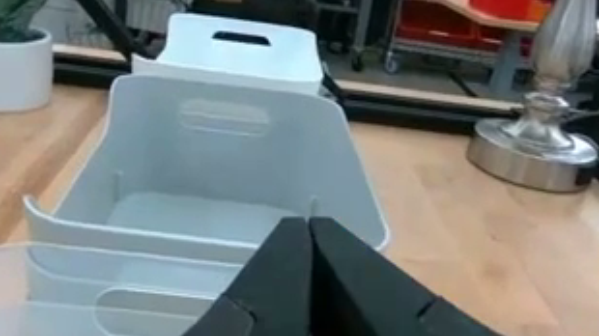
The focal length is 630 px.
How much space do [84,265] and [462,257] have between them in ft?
1.16

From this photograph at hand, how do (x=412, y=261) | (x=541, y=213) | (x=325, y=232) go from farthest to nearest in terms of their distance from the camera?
(x=541, y=213), (x=412, y=261), (x=325, y=232)

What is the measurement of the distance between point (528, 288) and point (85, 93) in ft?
1.65

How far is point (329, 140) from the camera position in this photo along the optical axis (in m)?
0.39

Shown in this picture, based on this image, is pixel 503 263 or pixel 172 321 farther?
pixel 503 263

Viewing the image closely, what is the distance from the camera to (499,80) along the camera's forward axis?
9.331 ft

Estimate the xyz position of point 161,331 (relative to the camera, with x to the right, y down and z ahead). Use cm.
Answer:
(-4.6, 5.3, 20.5)

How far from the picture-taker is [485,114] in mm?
793

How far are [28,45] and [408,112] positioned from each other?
1.425 feet

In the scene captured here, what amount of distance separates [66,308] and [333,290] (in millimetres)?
140

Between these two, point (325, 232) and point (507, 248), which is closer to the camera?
point (325, 232)

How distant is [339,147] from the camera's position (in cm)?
37.7

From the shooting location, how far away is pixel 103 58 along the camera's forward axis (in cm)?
76.4

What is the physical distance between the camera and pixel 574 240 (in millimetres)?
549

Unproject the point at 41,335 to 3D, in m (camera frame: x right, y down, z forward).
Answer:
(-0.082, 0.053, 0.194)

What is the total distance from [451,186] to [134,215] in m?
0.34

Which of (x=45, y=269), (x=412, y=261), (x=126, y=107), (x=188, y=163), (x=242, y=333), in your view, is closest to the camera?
(x=242, y=333)

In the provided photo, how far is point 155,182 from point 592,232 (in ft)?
1.26

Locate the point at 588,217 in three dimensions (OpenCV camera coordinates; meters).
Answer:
(0.261, 0.044, 0.598)

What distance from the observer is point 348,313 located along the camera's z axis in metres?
0.08

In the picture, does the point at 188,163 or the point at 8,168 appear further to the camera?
the point at 8,168

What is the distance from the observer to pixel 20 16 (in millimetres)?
595

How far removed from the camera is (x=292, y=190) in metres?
0.41
